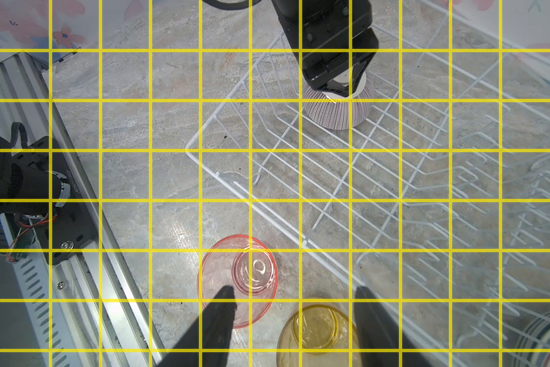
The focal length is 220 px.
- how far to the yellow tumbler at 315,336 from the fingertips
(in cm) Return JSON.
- {"value_cm": 24}
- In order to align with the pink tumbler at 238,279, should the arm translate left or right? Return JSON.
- {"value": "left"}
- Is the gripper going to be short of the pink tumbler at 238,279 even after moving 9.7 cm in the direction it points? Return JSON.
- {"value": true}
